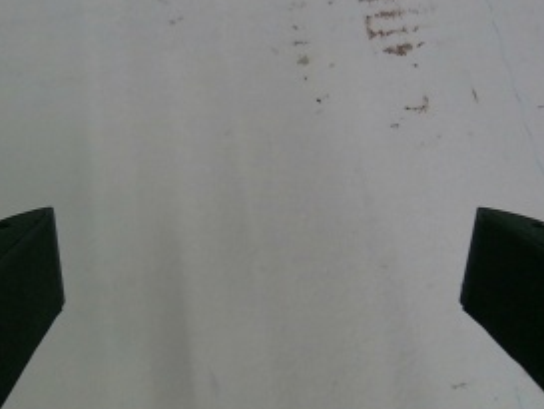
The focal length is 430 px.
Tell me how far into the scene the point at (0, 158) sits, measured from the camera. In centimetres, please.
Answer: 18cm
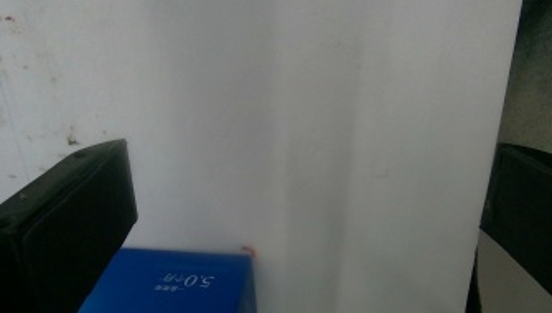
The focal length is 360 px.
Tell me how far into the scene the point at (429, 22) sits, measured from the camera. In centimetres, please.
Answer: 18cm
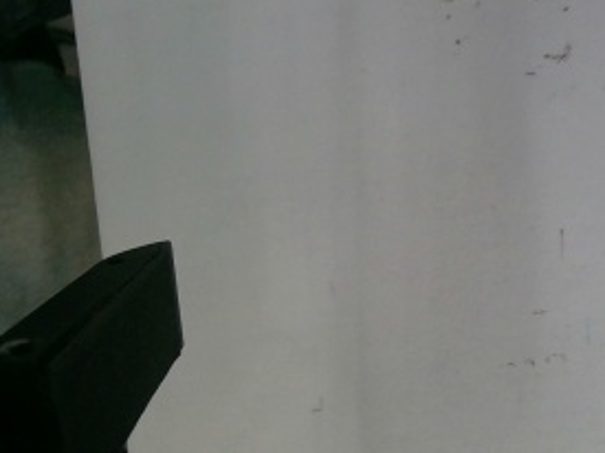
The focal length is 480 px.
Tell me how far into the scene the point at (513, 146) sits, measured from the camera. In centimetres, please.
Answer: 24cm
